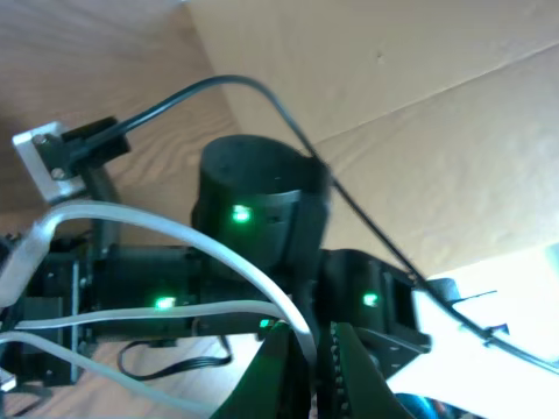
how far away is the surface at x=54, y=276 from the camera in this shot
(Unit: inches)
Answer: The camera is 7.4 in from the surface at x=54, y=276.
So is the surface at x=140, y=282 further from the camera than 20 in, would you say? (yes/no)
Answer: no
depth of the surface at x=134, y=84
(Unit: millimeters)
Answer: Roughly 625 mm from the viewpoint.
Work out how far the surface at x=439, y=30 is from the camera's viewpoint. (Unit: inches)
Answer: Somewhere near 28.7 in.
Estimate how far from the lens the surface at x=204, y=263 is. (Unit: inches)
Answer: About 8.6 in.
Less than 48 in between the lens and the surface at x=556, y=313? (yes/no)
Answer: no
